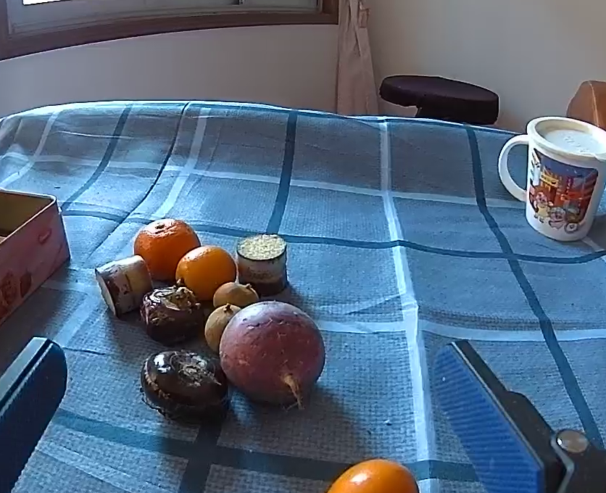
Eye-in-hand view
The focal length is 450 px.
> Is the point at 62,424 nearer to the point the photo was taken from than the point at 243,63? (Y/N)
Y
> Estimate the real-world distance between the point at 100,160 and the point at 243,63. Reply in plain English.
About 1.52 meters.
> Quick one: depth of the point at 322,30? Reply in plain English.
That's 2.21 meters.
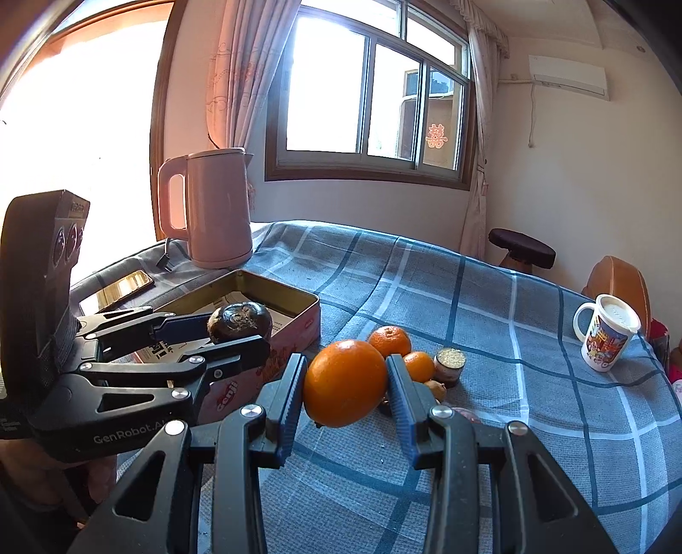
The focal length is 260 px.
> Is the point at 364,148 nearer to the point the photo was taken from than the point at 365,515? (Y/N)
N
> Estimate the real-world distance between the point at 364,148 and the point at 174,251. Reply in plain English.
About 1.32 meters.
> Quick one: depth of the point at 397,106? Reply in plain English.
That's 1.44 meters.
